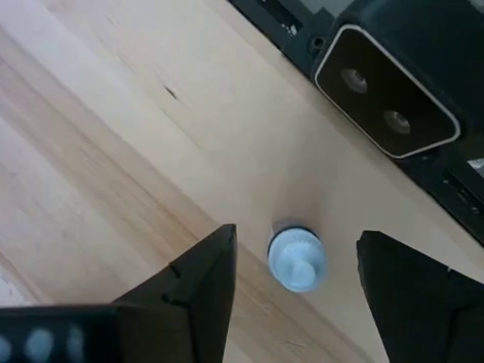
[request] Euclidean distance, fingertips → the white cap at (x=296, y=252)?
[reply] 5 millimetres.
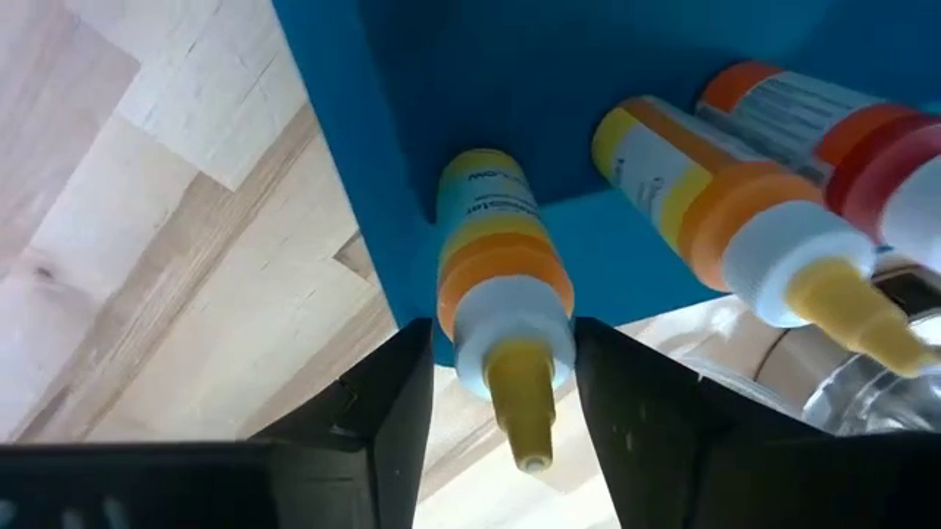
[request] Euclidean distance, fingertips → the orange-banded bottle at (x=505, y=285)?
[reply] 17 millimetres.
